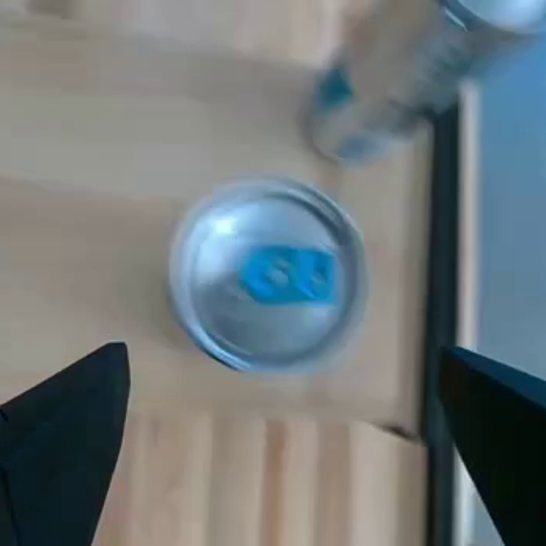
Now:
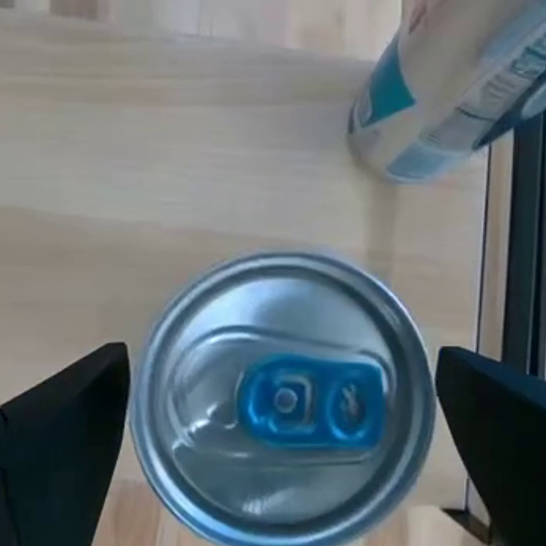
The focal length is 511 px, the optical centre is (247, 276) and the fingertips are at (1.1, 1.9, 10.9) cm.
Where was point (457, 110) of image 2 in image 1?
[385, 103]
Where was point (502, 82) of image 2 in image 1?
[414, 81]
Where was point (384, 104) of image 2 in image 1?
[331, 99]
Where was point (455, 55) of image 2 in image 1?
[384, 61]
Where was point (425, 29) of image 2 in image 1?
[362, 41]
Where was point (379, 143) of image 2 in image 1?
[326, 131]
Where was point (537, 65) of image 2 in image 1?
[436, 68]
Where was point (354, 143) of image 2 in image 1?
[307, 131]
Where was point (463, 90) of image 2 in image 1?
[390, 87]
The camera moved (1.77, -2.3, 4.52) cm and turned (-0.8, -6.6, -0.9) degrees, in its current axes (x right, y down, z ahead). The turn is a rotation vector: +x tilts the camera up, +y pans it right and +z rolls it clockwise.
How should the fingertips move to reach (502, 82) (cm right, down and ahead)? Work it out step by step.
In image 1: (414, 81)
Lens distortion: small, but the shift is too small to rely on once the turn is undone
Estimated depth: about 13.7 cm
Right of the camera = (x - centre x) * depth / focal length = (502 - 247) * 13.7 / 511 = 6.8 cm
Down from the camera = (y - centre y) * depth / focal length = (82 - 276) * 13.7 / 511 = -5.2 cm
From the fingertips = (right, down, depth) - fingertips = (6.8, -5.2, 13.7) - (1.1, 1.9, 10.9) = (5.7, -7.1, 2.8) cm
Between the fingers? no
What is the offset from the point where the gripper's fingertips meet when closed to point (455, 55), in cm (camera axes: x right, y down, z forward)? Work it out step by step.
In image 1: (384, 61)
Lens distortion: small
Without the rotation = (384, 61) rotated by (0.8, 6.6, 0.9) degrees = (454, 47)
Parallax in y = 47 - 55 = -8 px, too small to triangulate
Estimated depth: about 14.0 cm
Right of the camera = (x - centre x) * depth / focal length = (455 - 247) * 14.0 / 511 = 5.7 cm
Down from the camera = (y - centre y) * depth / focal length = (55 - 276) * 14.0 / 511 = -6.1 cm
From the fingertips = (right, down, depth) - fingertips = (5.7, -6.1, 14.0) - (1.1, 1.9, 10.9) = (4.6, -8.0, 3.1) cm
Between the fingers? no
